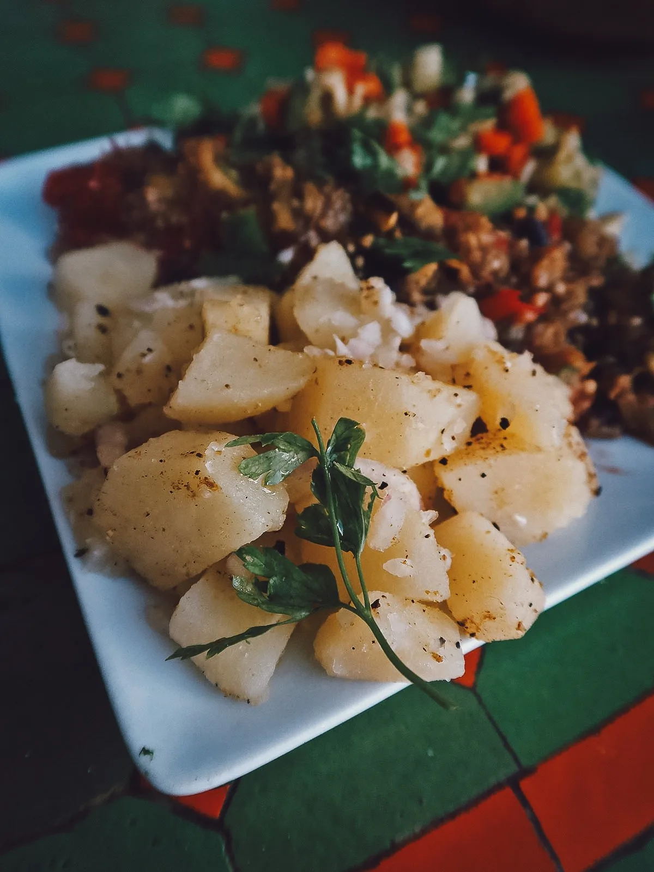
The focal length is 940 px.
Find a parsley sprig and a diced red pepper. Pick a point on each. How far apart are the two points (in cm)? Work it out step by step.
Parsley sprig: at (315, 528), depth ≈ 23.0 cm
Diced red pepper: at (508, 307), depth ≈ 31.9 cm
Difference across the image ≈ 9.2 cm
Depth difference = 31.9 - 23.0 = 8.9 cm
Distance = sqrt(difference across the image^2 + depth difference^2) = sqrt(9.2^2 + 8.9^2) = 12.8 cm
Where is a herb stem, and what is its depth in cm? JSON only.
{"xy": [356, 601], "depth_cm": 21.5}
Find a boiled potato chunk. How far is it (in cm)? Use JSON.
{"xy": [386, 410], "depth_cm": 24.5}
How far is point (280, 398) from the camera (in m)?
0.248
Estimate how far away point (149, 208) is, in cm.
33.8
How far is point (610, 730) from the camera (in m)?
0.262
